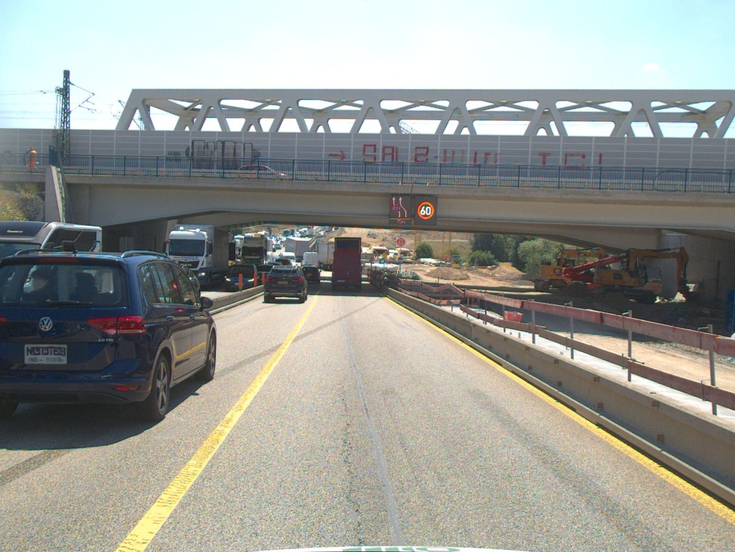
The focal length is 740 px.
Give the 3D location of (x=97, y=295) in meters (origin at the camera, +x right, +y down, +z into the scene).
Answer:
(-2.23, 0.15, 6.11)

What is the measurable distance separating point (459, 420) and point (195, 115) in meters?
69.9

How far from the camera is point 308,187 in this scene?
46272 mm

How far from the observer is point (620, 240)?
7224cm

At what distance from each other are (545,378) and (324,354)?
485cm

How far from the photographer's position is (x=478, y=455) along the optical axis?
6.29 meters

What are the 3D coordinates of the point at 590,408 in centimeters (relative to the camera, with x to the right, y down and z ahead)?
(242, 136, 807)

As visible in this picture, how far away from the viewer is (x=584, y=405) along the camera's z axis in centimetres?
824

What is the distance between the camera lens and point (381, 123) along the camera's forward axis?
5964cm

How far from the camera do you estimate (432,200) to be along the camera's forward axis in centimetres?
4479

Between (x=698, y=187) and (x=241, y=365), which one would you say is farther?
(x=698, y=187)

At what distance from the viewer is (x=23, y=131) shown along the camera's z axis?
64.6 m

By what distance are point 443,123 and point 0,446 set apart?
54784 millimetres

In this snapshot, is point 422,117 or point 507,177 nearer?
point 507,177

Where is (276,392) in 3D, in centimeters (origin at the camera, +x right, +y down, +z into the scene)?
(-114, 139, 935)

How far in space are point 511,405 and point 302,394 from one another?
2548 mm

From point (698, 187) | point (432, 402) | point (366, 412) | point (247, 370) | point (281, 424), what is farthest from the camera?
point (698, 187)

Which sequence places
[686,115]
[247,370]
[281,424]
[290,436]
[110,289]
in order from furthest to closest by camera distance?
[686,115], [247,370], [281,424], [290,436], [110,289]

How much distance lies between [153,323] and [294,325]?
13.2 m

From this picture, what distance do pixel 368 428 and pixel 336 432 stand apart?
37 centimetres

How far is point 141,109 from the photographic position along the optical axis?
2509 inches

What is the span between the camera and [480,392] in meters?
9.67

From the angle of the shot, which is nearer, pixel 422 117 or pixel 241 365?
pixel 241 365
